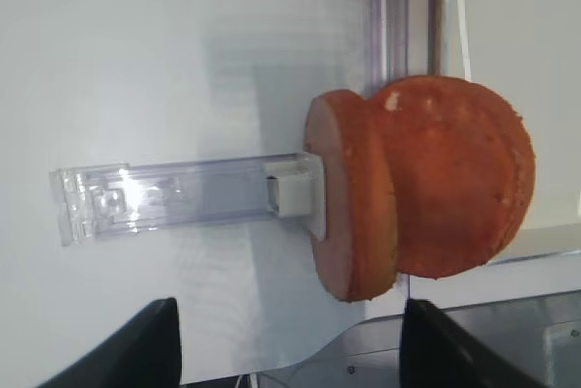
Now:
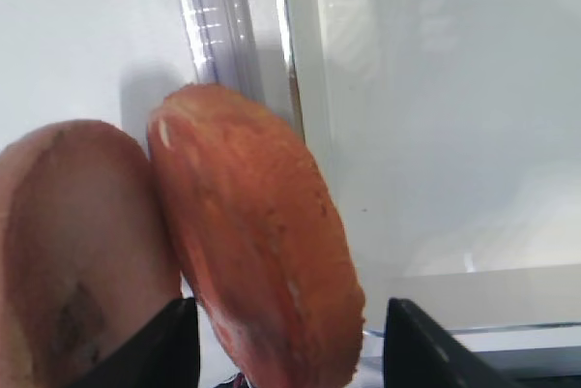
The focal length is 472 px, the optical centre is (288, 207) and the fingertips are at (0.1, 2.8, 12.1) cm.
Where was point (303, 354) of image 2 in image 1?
[511, 196]
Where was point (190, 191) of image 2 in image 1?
[412, 132]
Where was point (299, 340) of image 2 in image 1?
[512, 185]
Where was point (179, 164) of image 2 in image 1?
[402, 116]
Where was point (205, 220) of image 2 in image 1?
[420, 146]
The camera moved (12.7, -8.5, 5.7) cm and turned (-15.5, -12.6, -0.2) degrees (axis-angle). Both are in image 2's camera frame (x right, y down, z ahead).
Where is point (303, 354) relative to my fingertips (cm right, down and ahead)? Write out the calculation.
In image 1: (511, 196)
Lens distortion: small
Corrected for the turn = (511, 196) rotated by (15.5, 12.6, 0.2) degrees = (672, 53)
Parallax in x = 672 - 303 = 369 px
Pixels from centre = 672 - 288 = 384 px
Depth = (focal length * move right - pixels from centre * move ahead) / parallax = (472 * 12.7 - 384 * 5.7) / 369 = (5994.4 - 2188.8) / 369 = 3805.6 / 369 = 10.3 cm
Right of the camera = (x - centre x) * depth / focal length = (303 - 288) * 10.3 / 472 = 0.3 cm
Down from the camera = (y - centre y) * depth / focal length = (354 - 207) * 10.3 / 472 = 3.2 cm
Offset = (right, down, depth) - fingertips = (0.3, 3.2, 10.3) - (0.1, 2.8, 12.1) = (0.2, 0.4, -1.8) cm
Between the fingers? yes
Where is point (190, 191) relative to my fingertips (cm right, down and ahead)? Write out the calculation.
In image 1: (412, 132)
Lens distortion: small
Corrected for the turn = (412, 132) rotated by (15.5, 12.6, 0.2) degrees = (551, -23)
Parallax in x = 551 - 190 = 361 px
Pixels from centre = 551 - 288 = 263 px
Depth = (focal length * move right - pixels from centre * move ahead) / parallax = (472 * 12.7 - 263 * 5.7) / 361 = (5994.4 - 1499.1) / 361 = 4495.3 / 361 = 12.5 cm
Right of the camera = (x - centre x) * depth / focal length = (190 - 288) * 12.5 / 472 = -2.6 cm
Down from the camera = (y - centre y) * depth / focal length = (191 - 207) * 12.5 / 472 = -0.4 cm
Offset = (right, down, depth) - fingertips = (-2.6, -0.4, 12.5) - (0.1, 2.8, 12.1) = (-2.7, -3.2, 0.4) cm
Between the fingers? no
